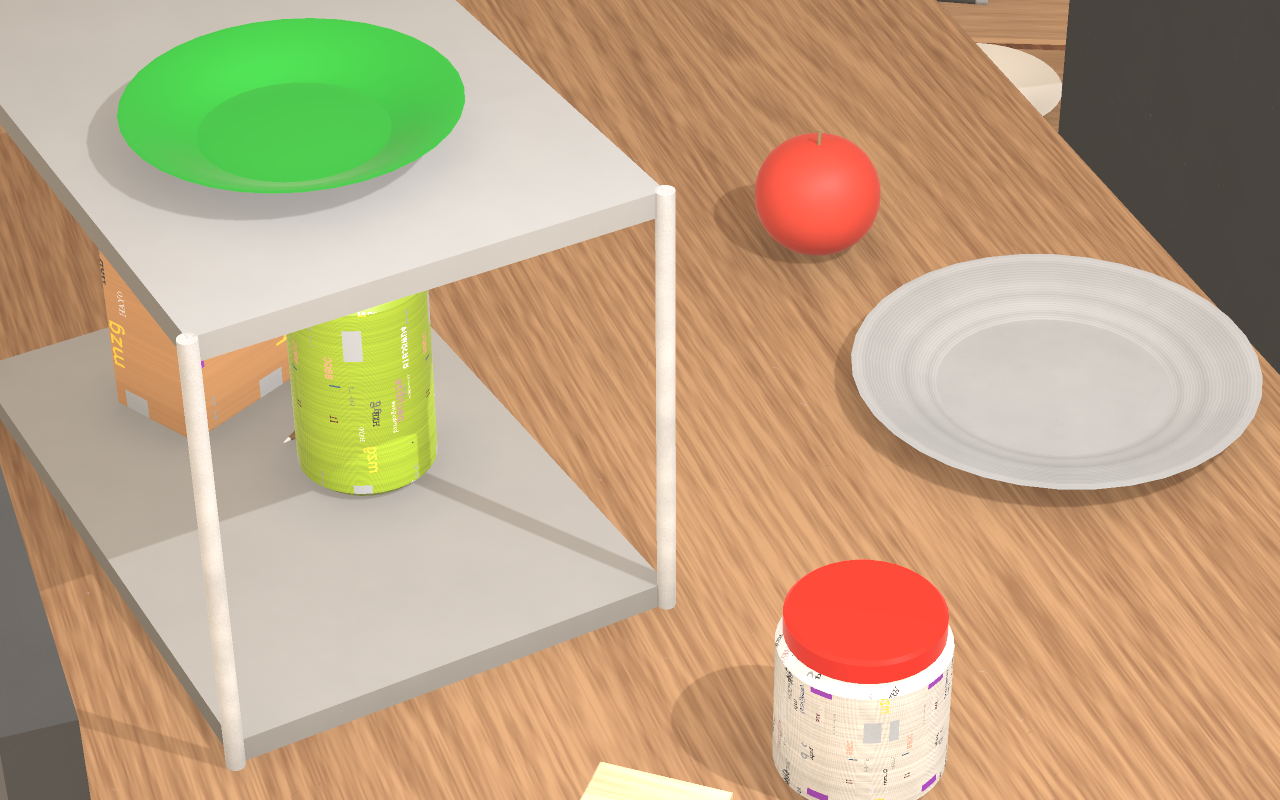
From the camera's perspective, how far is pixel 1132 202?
247.1cm

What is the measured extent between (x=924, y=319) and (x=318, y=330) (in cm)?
40.7

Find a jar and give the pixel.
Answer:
[862,683]

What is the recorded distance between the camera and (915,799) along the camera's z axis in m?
1.512

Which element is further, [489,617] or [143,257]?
[489,617]

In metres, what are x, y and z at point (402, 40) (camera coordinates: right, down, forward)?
(-0.124, -0.187, 1.577)

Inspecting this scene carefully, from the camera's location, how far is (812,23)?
2175mm

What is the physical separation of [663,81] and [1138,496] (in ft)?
1.790

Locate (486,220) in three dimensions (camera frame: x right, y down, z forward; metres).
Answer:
(-0.075, -0.087, 1.472)

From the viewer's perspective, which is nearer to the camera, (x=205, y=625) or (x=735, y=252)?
(x=205, y=625)

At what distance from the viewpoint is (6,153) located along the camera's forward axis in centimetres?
203.7

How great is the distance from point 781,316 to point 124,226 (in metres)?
0.526

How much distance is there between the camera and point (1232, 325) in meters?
1.828

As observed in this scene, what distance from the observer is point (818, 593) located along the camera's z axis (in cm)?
149.6

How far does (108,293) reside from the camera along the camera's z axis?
1.730m

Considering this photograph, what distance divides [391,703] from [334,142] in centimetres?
29.5

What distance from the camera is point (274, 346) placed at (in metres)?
1.772

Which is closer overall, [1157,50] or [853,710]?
[853,710]
